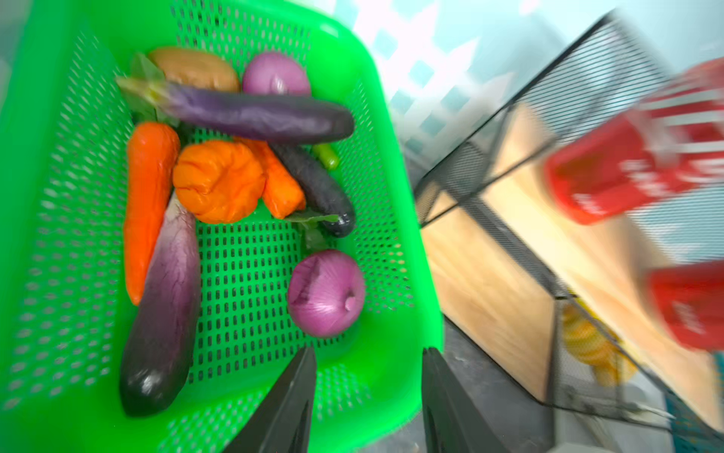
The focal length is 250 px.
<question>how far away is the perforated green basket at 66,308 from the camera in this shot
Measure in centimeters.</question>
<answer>Somewhere near 15.8cm.</answer>
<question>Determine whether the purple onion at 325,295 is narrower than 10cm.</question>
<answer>Yes</answer>
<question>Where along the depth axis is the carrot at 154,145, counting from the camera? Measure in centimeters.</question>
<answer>It's about 21.9cm away.</answer>
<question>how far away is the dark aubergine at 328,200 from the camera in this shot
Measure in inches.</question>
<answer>The camera is 10.6in from the dark aubergine at 328,200.</answer>
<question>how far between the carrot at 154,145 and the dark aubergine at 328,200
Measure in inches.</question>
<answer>The distance is about 6.2in.</answer>
